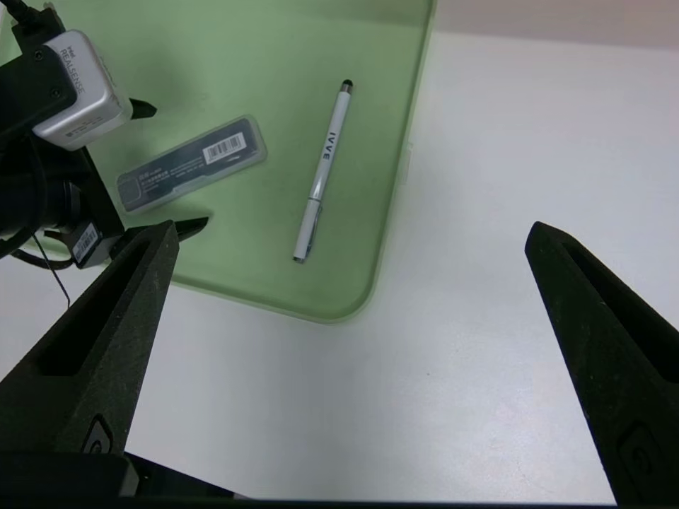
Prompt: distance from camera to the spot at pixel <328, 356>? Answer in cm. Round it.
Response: Close to 34 cm.

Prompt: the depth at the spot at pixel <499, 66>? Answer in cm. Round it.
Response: Maybe 33 cm.

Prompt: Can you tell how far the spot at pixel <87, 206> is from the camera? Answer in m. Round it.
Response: The depth is 0.26 m.

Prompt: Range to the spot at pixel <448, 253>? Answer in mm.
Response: Depth: 327 mm.

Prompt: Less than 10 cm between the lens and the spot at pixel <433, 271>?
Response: no

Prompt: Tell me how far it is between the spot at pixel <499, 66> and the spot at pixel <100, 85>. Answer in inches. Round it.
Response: It's about 10 in.

